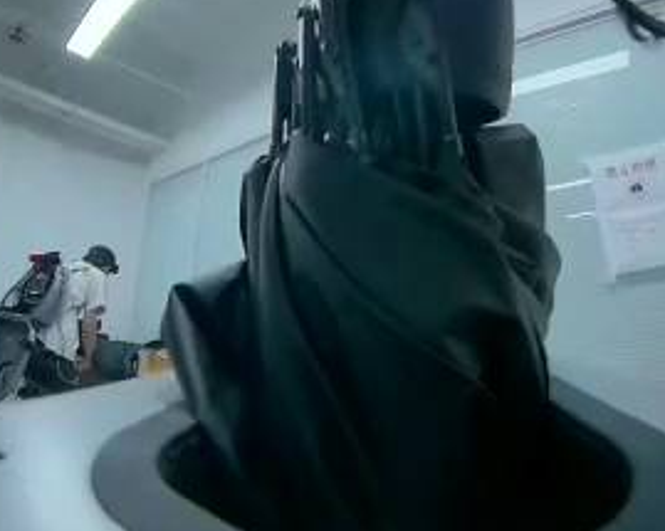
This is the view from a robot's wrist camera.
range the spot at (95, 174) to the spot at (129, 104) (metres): 0.8
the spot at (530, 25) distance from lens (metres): 1.1
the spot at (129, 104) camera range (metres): 3.3
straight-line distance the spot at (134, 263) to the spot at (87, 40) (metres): 1.9
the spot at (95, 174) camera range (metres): 3.1
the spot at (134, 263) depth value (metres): 3.3
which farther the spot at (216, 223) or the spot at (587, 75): spot at (216, 223)
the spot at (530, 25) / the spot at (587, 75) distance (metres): 0.3
